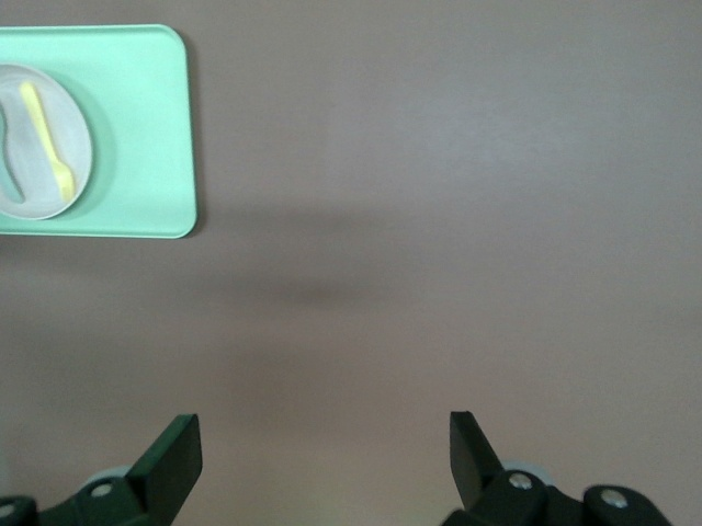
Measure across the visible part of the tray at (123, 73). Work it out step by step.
Real size: about 26.8 cm
Edges: (98, 26), (98, 235)
Size in the image = 235 - 26 = 209 px
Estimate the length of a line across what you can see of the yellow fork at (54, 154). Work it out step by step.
Real size: about 15.7 cm
Edges: (25, 81), (72, 198)
Size in the image = sqrt((72 - 25)^2 + (198 - 81)^2) = 126 px
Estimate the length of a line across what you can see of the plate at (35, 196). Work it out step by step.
Real size: about 18.9 cm
Edges: (46, 75), (46, 218)
Size in the image = 218 - 75 = 143 px
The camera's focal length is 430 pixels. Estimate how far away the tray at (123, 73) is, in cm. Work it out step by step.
Distance = focal length * real size / size in the image = 430 * 26.8 / 209 = 55.1 cm
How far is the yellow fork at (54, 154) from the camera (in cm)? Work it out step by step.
Distance = focal length * real size / size in the image = 430 * 15.7 / 126 = 53.6 cm
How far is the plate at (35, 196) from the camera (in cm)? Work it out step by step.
Distance = focal length * real size / size in the image = 430 * 18.9 / 143 = 56.8 cm
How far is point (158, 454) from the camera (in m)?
0.120
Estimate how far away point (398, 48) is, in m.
0.501
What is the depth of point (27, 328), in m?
0.639
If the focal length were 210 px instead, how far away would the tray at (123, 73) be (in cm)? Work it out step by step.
Distance = focal length * real size / size in the image = 210 * 26.8 / 209 = 26.9 cm
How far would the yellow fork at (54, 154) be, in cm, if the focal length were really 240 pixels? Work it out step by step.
Distance = focal length * real size / size in the image = 240 * 15.7 / 126 = 29.9 cm
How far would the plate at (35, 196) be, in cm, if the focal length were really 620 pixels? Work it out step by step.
Distance = focal length * real size / size in the image = 620 * 18.9 / 143 = 81.9 cm
